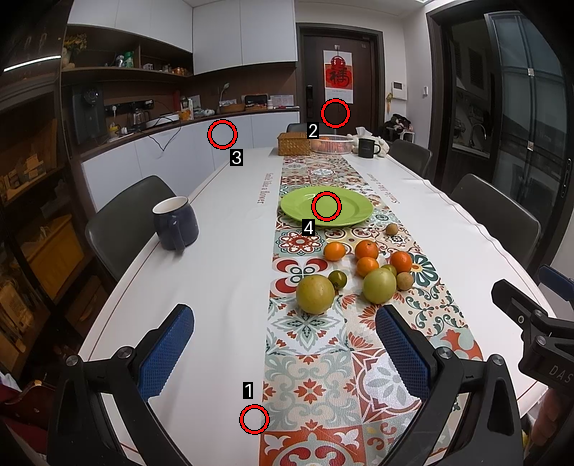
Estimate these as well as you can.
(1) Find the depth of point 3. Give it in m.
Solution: 1.95 metres
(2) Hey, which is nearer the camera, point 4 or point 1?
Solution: Point 1
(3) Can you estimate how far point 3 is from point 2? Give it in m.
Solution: 1.31 metres
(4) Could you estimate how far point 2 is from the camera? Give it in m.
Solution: 2.20 metres
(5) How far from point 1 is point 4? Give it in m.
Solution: 0.47 metres
